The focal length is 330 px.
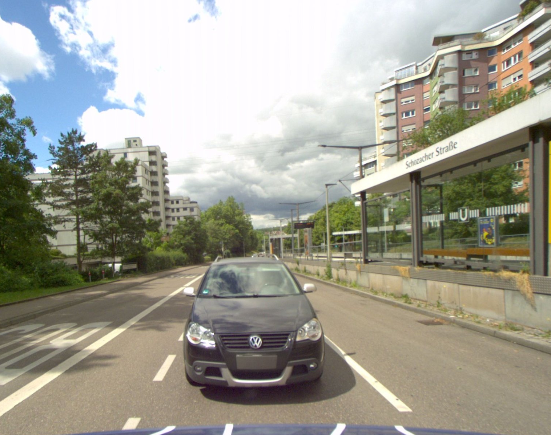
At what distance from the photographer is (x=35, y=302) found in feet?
35.6

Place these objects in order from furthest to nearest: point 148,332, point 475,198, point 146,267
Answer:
point 475,198
point 146,267
point 148,332

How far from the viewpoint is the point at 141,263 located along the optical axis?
26.5 meters

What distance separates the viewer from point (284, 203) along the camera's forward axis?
2250 inches

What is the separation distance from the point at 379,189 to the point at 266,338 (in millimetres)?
9259

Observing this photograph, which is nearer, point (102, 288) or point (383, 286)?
point (383, 286)

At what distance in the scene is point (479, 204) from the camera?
34629 millimetres

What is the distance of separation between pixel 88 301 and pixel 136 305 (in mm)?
2204

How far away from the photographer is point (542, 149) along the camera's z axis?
5.92 metres

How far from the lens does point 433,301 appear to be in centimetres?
847

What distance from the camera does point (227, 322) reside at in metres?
3.64

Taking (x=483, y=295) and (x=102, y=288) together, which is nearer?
(x=483, y=295)

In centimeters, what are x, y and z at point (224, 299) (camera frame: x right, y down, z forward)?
(-86, 135, 525)

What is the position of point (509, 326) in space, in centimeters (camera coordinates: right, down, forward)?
(405, 197, 630)

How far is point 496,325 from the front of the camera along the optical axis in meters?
6.60

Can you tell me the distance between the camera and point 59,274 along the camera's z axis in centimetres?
1753

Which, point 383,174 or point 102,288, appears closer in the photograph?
point 383,174

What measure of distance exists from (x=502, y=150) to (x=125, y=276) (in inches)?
960

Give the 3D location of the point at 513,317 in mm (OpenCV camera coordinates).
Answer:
(4072, 1790, 6256)

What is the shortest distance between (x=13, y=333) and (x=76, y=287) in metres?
10.3

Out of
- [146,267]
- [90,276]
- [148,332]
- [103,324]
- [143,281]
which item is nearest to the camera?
[148,332]

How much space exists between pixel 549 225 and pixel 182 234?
46.8 meters

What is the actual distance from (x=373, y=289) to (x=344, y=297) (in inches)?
40.1
